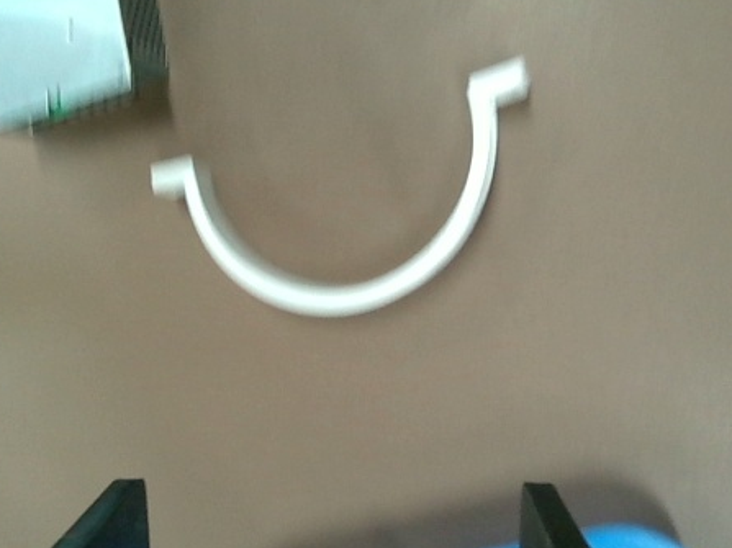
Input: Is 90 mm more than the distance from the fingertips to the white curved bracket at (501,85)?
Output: no
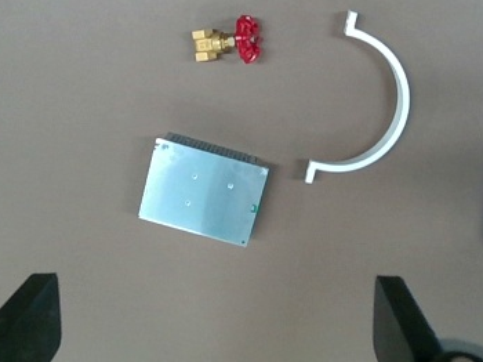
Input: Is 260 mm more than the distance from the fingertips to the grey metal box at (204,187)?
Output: no
